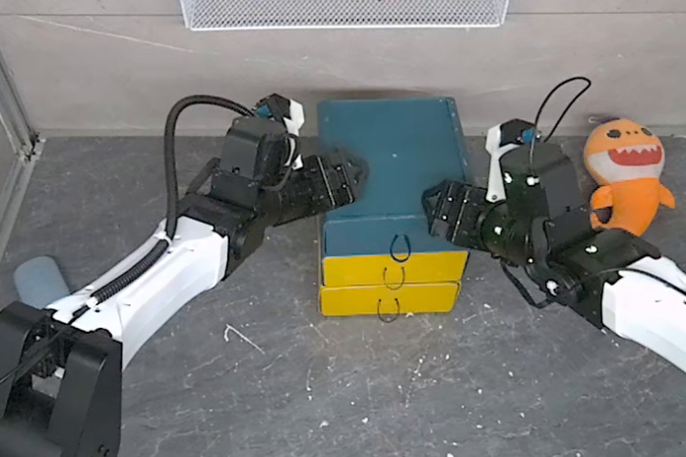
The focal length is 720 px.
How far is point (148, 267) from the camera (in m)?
0.579
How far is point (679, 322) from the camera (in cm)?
54.4
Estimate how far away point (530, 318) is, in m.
1.011
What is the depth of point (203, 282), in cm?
63.2
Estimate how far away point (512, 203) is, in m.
0.674
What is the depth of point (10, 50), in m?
1.144
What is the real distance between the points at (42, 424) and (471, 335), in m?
0.636
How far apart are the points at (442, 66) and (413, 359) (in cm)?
48.1
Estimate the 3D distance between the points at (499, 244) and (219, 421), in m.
0.435
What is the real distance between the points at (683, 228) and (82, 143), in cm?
98.5
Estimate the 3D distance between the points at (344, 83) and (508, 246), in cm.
54.2
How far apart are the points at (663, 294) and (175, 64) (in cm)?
84.7
